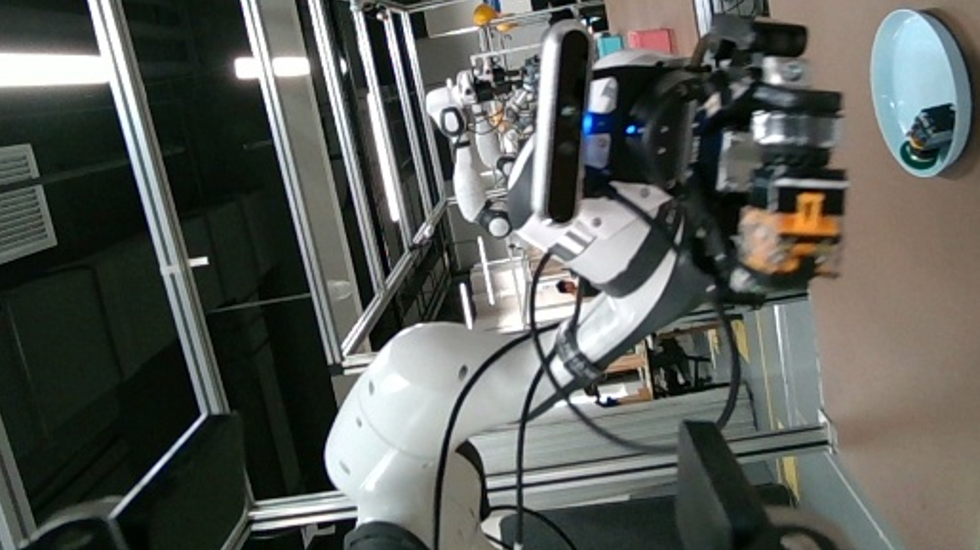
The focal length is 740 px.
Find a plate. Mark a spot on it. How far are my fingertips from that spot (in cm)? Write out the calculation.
Where the fingertips would meet: at (466, 435), depth ~ 16.4 cm
Plate: at (918, 69), depth ~ 77.6 cm
Forward = object depth - fingertip depth = 77.6 - 16.4 = 61.2 cm
Right of the fingertips ~ 43.9 cm
Down from the fingertips ~ -16.3 cm
Straight-line distance = sqrt(forward**2 + right**2 + down**2) = sqrt(61.2**2 + 43.9**2 + (-16.3)**2) = 77.1 cm
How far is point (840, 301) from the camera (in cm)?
117.4
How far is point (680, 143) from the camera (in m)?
0.382
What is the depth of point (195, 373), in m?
1.384
